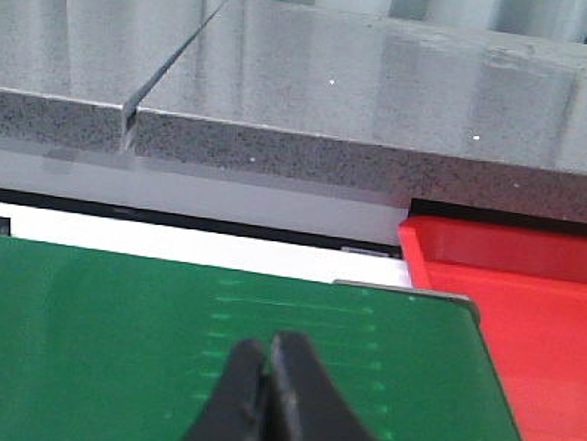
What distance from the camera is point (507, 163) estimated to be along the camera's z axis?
0.53 meters

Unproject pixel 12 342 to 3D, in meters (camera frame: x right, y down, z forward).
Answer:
(-0.119, 0.052, 0.307)

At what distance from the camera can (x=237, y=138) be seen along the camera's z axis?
1.741 ft

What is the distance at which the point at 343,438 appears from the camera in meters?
0.08

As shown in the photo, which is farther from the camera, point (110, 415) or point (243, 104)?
point (243, 104)

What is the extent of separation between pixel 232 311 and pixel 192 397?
65 mm

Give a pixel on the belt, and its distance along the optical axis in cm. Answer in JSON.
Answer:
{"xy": [92, 330], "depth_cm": 32.3}

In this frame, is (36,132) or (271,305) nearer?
(271,305)

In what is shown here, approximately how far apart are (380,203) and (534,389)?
0.18 metres

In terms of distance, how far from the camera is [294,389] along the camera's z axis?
94mm

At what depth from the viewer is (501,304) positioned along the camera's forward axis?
0.54m

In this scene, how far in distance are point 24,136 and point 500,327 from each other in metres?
0.37

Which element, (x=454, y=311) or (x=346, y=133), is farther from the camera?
(x=346, y=133)

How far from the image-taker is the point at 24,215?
0.56m

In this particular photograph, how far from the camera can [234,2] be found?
1022mm

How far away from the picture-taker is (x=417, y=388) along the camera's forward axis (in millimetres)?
323

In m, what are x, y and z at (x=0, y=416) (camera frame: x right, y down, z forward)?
(-0.108, 0.072, 0.269)

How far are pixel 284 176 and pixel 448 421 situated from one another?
0.27m
